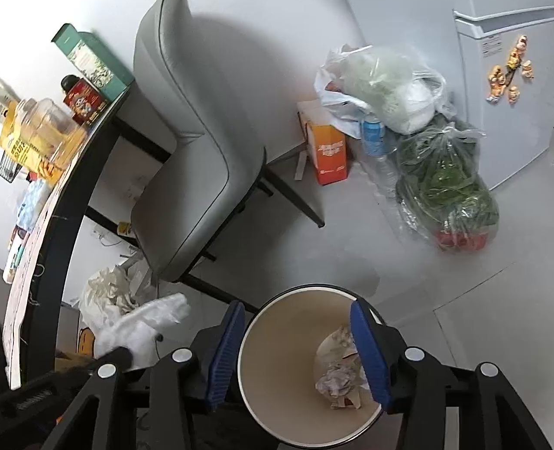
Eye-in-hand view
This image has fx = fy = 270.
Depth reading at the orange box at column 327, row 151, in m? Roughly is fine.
The orange box at column 327, row 151 appears at a camera distance of 0.89 metres.

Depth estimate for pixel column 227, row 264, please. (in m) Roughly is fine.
Pixel column 227, row 264 appears at a camera distance of 1.08 metres.

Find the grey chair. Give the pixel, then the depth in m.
column 196, row 147, 0.79 metres

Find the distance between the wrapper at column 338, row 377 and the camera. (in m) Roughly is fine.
The camera is separated from the wrapper at column 338, row 377 by 0.46 metres.

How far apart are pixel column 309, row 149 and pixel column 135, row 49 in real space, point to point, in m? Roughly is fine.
The direct distance between pixel column 309, row 149 and pixel column 135, row 49 works out to 0.74 metres.

